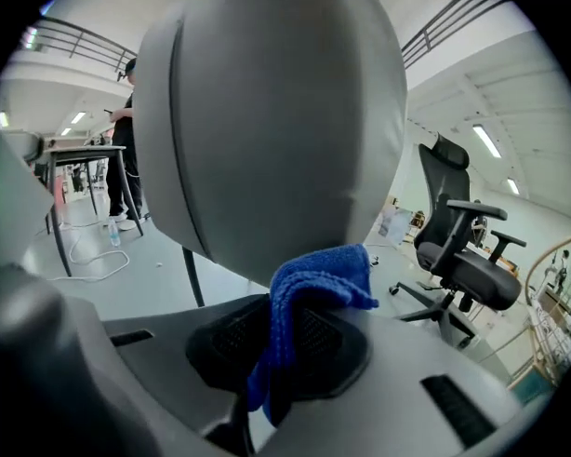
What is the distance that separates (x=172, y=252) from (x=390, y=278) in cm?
171.6

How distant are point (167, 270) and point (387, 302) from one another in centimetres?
139.4

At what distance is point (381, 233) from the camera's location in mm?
2791

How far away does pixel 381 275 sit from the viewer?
1036 mm

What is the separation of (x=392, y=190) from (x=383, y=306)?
3.252 m

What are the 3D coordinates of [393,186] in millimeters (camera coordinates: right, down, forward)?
(2619, -1000, 2828)

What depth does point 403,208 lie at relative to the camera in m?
2.463

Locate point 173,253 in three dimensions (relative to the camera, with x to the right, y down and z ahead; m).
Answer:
(-0.790, 0.181, 0.831)

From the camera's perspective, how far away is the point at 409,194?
9.560 feet

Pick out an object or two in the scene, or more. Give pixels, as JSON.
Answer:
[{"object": "black office chair", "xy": [486, 280]}, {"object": "folded blue cloth", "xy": [314, 279]}]

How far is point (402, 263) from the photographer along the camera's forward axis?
1.302 metres

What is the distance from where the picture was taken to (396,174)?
2721mm

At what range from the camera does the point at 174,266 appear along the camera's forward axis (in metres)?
0.726

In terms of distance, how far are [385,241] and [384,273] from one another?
1249 millimetres

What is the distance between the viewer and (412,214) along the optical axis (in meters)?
2.516
